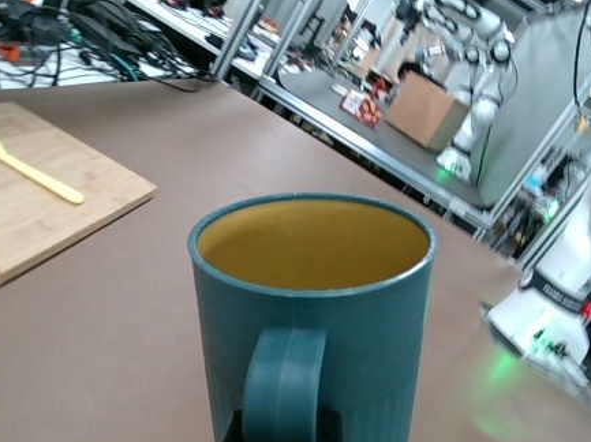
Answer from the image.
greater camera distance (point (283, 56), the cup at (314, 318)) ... point (283, 56)
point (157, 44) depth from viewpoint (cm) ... 153
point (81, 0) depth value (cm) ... 138
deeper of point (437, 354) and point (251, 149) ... point (251, 149)
